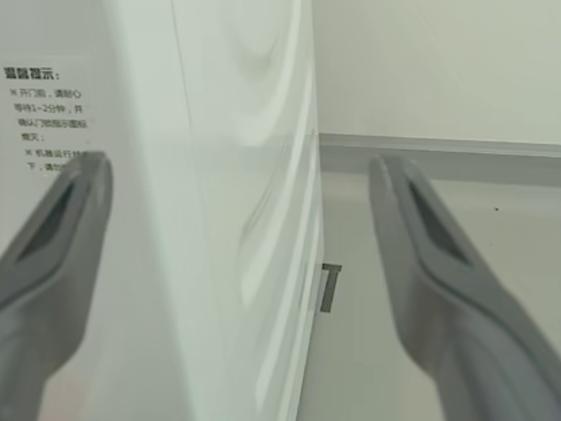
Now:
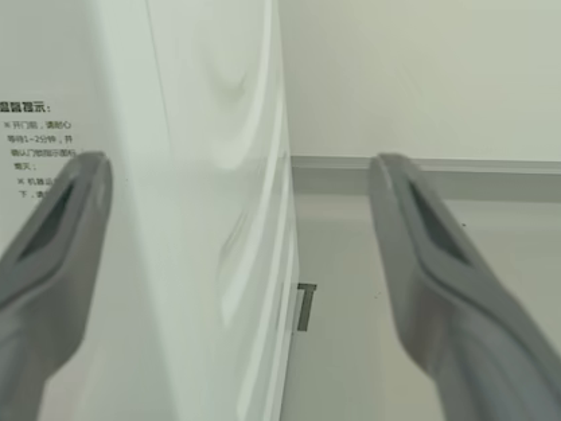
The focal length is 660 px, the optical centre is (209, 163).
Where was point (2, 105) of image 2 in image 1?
[8, 71]
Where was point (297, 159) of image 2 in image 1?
[326, 136]
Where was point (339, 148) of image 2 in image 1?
[370, 126]
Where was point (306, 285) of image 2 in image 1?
[330, 266]
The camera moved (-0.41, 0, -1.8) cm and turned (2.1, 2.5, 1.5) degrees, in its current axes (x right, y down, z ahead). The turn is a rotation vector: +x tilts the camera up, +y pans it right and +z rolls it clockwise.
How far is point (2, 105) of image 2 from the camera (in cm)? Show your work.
Match in image 1: (8, 71)
Lens distortion: small
Without the rotation = (8, 71) rotated by (-2.1, -2.5, -1.5) degrees = (-25, 100)
Shift in x = -25 − 2 = -27 px
Pixels from centre = -25 − 209 = -234 px
Depth = (focal length × move right − pixels from centre × move ahead) / shift = (660 × (-0.41) − (-234) × (-1.8)) / (-27) = (-270.6 − 421.2) / (-27) = -691.8 / (-27) = 25.6 cm
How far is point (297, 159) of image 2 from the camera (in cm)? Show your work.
Match in image 1: (326, 136)
Lens distortion: small
Without the rotation = (326, 136) rotated by (-2.1, -2.5, -1.5) degrees = (296, 158)
Shift in x = 296 − 297 = -1 px, too small to triangulate
Depth ≈ 99.0 cm
